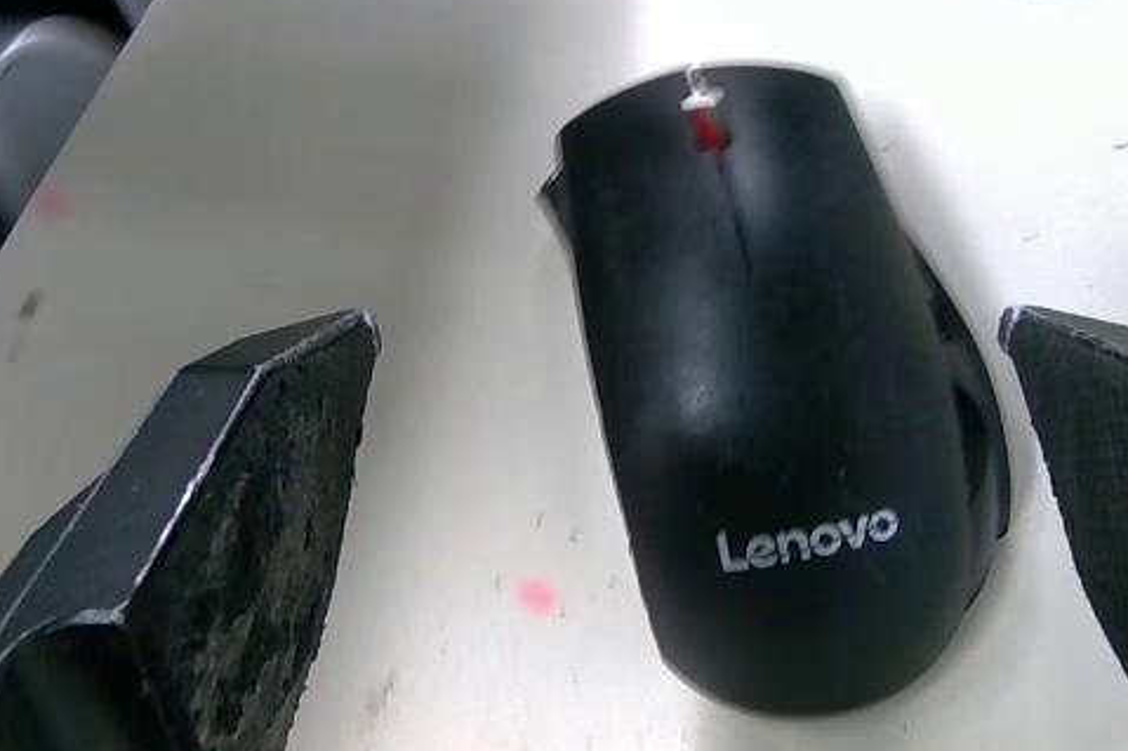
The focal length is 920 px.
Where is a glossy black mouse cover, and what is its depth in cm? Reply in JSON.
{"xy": [787, 375], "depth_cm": 14.5}
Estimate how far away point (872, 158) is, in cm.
18.4
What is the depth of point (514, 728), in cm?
15.6
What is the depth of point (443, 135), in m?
0.218
